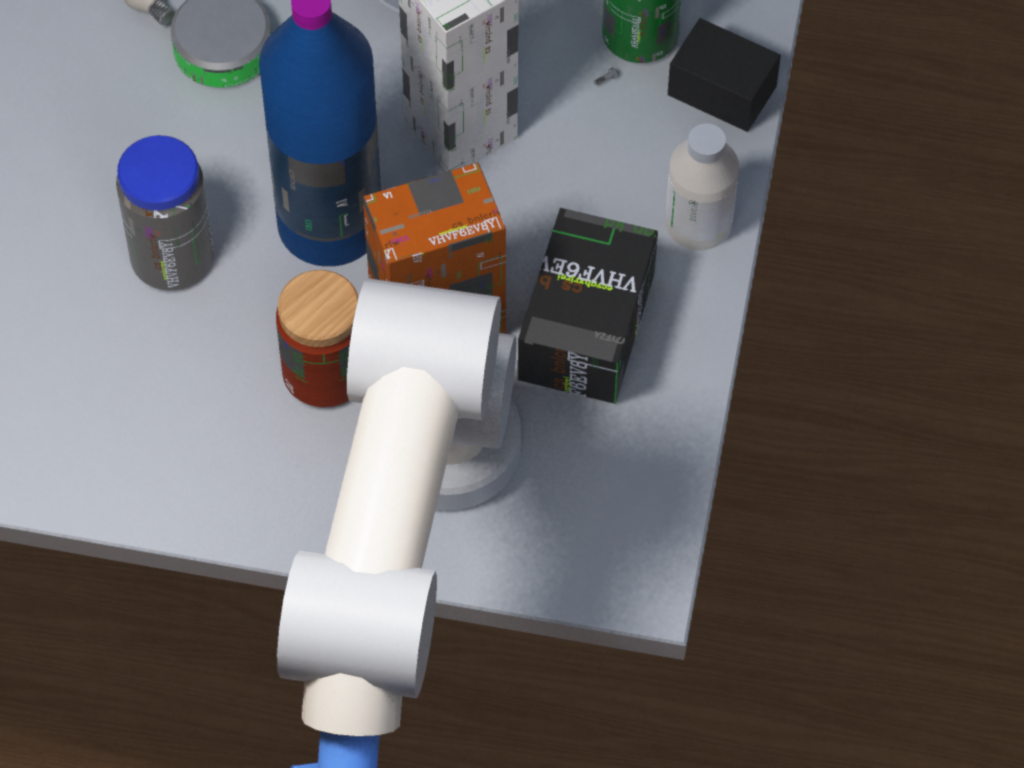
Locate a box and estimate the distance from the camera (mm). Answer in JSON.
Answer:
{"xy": [723, 74], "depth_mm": 2746}

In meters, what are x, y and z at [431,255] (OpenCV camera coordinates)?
(-0.062, -0.099, 2.528)

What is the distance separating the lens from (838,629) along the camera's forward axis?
340.4 cm

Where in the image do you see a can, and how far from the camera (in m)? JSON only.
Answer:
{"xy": [219, 40], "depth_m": 2.778}

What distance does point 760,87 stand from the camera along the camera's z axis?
8.997ft

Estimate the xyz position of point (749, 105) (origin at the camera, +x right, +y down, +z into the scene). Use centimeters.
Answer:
(19.8, -23.3, 274.1)

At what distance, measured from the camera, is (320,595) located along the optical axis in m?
2.232

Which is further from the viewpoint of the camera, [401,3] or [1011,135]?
[1011,135]

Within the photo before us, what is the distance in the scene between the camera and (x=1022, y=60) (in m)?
3.754

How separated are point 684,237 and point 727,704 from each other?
0.798 meters

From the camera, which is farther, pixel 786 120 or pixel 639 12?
pixel 786 120

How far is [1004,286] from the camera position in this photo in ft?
11.833

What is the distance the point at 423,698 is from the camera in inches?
132.47

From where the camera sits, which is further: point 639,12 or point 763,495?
point 763,495

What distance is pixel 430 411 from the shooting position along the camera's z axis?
229.2 cm

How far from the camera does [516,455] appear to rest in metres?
2.596

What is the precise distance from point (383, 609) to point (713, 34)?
0.746 metres

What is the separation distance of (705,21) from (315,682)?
787 millimetres

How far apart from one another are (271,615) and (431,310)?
3.807 feet
